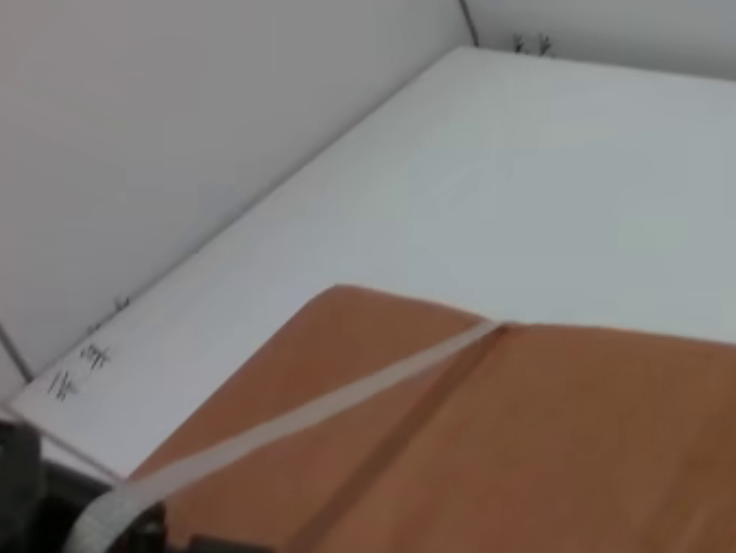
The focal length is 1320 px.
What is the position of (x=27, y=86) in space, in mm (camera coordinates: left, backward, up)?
(201, -785, 112)

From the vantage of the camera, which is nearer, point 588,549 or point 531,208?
point 588,549

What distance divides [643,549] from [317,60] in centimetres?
49.2

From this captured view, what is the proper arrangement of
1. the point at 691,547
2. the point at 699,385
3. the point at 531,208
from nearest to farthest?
the point at 691,547 < the point at 699,385 < the point at 531,208

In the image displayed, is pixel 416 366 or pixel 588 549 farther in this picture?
pixel 416 366

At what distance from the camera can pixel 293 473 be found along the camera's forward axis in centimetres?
64.2

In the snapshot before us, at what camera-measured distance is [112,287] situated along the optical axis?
86.4 centimetres

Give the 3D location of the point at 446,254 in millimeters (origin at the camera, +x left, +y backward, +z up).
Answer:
(-45, -757, 12)

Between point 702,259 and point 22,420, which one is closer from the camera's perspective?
point 702,259

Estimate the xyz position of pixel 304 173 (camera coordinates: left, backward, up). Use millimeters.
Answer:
(44, -915, 71)

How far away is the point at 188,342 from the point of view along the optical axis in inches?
31.40

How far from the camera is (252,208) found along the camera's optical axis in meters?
0.911

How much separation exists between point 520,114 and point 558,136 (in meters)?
0.051

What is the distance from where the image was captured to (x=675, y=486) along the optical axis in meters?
0.539

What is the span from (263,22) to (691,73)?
0.283m

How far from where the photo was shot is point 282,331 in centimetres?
75.4

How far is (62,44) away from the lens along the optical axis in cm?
79.1

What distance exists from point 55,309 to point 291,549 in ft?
1.014

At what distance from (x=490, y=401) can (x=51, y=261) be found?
1.086 feet

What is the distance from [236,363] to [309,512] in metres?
0.161

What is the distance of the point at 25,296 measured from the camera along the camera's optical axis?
826mm

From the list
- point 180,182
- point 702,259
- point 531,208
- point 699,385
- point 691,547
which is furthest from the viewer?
point 180,182

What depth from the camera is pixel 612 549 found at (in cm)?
52.6
